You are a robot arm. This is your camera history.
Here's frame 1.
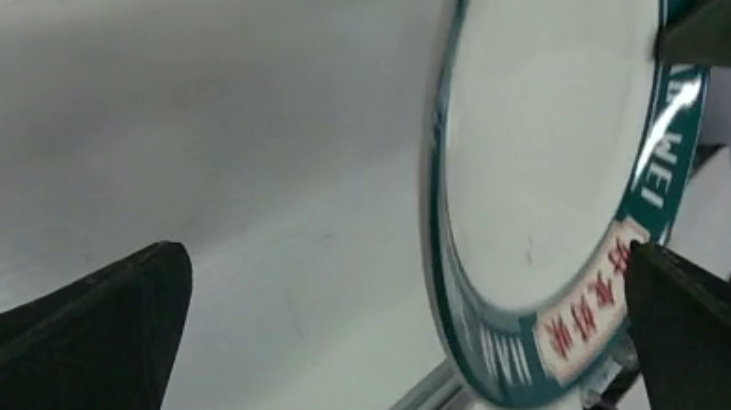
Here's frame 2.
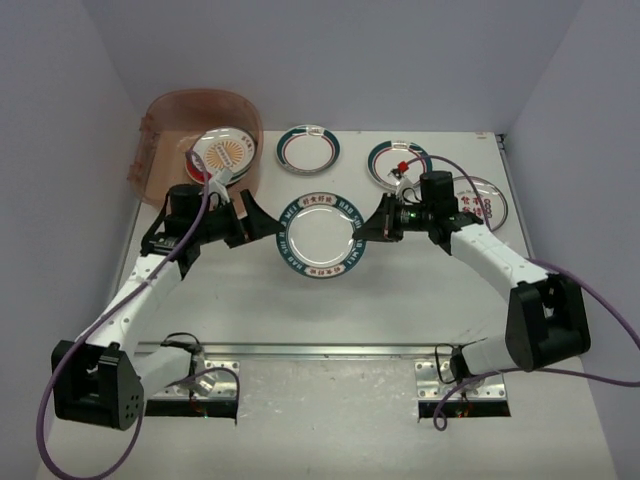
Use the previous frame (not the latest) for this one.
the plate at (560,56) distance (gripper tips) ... 11.2 cm
